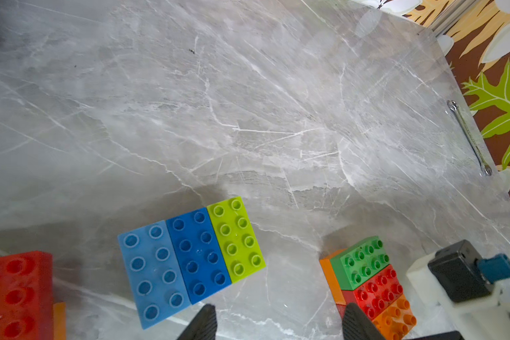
How far must I push the gripper forward so the fingertips line up with the red block at (x=378, y=291)?
a. 173 mm
b. 533 mm
c. 99 mm
d. 304 mm
Answer:
c.
Can you confirm the lime brick at (x=240, y=249) lies to the right of the end effector?
a. No
b. Yes
Answer:
a.
Give the horizontal offset in the image from the fingertips to the red block at (x=378, y=291).
a. 103 mm to the right
b. 103 mm to the left
Answer:
a.
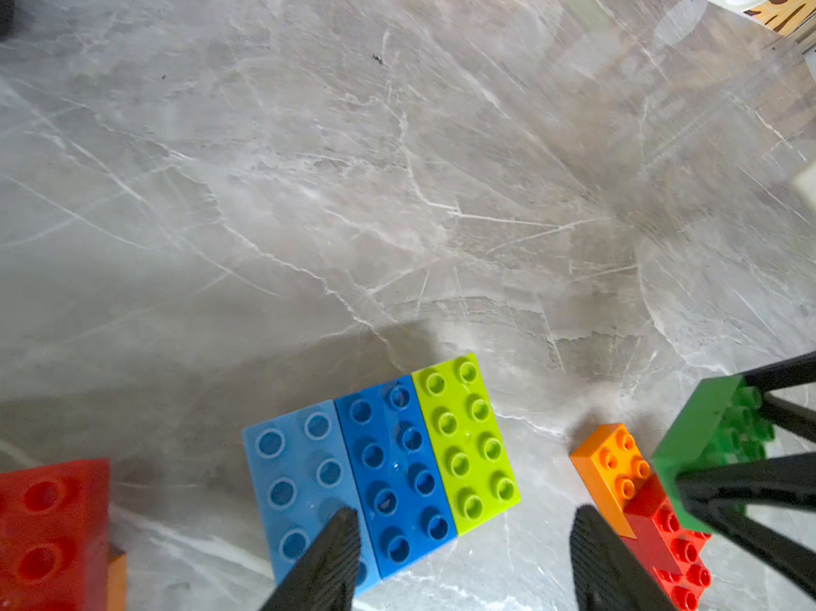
How far must I push the gripper forward so the fingertips line up with the orange brick at (x=610, y=463)?
a. 141 mm
b. 205 mm
c. 97 mm
d. 297 mm
Answer:
c.
Can you confirm the orange brick at (x=610, y=463) lies to the right of the end effector?
a. No
b. Yes
Answer:
b.
Give the horizontal offset in the image from the fingertips to the green brick at (x=469, y=449).
Answer:
2 mm to the right
